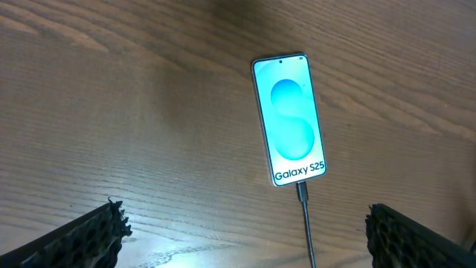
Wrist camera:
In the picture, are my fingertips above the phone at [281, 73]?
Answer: no
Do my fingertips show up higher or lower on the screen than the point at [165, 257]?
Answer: higher
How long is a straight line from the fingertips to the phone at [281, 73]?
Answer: 21.2 cm
